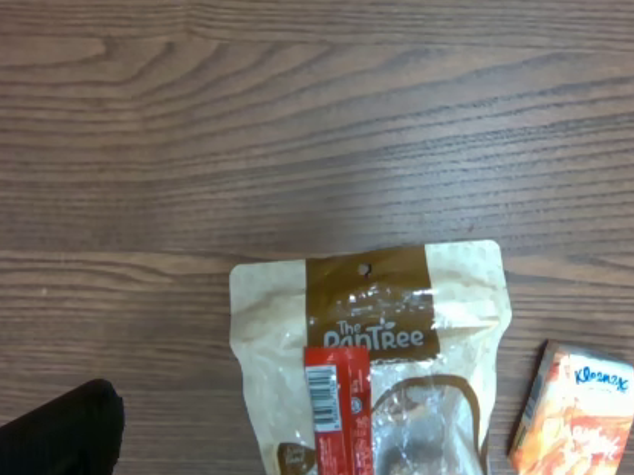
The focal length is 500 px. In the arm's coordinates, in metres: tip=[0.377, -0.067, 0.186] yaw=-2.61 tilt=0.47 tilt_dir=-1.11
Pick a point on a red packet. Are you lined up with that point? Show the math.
Red packet: pixel (336, 367)
Where the gripper would land: (364, 299)
Error right in the image ≈ -0.013 m
Error up in the image ≈ -0.033 m
Image right, in the arm's axes = (cos(yaw), sin(yaw)) = (cos(-2.61), sin(-2.61)) = (-0.862, -0.507)
Image up, in the arm's axes = (-sin(yaw), cos(yaw)) = (0.507, -0.862)
Move = error right * image right + error up * image up = -0.013 * (-0.862, -0.507) + (-0.033) * (0.507, -0.862) = (-0.006, 0.035) m
New position = tip + move = (0.377, -0.067) + (-0.006, 0.035) = (0.371, -0.032) m
Distance to move = sqrt((-0.006)^2 + 0.035^2) = 0.036 m
Lined up (within 0.02 m)? 0.036 >= 0.02, so no
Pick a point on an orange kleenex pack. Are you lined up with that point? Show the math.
Orange kleenex pack: pixel (587, 387)
Where the gripper would land: (364, 299)
Error right in the image ≈ 0.120 m
Error up in the image ≈ -0.045 m
Image right, in the arm's axes = (cos(yaw), sin(yaw)) = (cos(-2.61), sin(-2.61)) = (-0.862, -0.507)
Image up, in the arm's axes = (-sin(yaw), cos(yaw)) = (0.507, -0.862)
Move = error right * image right + error up * image up = 0.120 * (-0.862, -0.507) + (-0.045) * (0.507, -0.862) = (-0.126, -0.022) m
New position = tip + move = (0.377, -0.067) + (-0.126, -0.022) = (0.251, -0.089) m
Distance to move = sqrt((-0.126)^2 + (-0.022)^2) = 0.128 m
Lined up (within 0.02 m)? 0.128 >= 0.02, so no
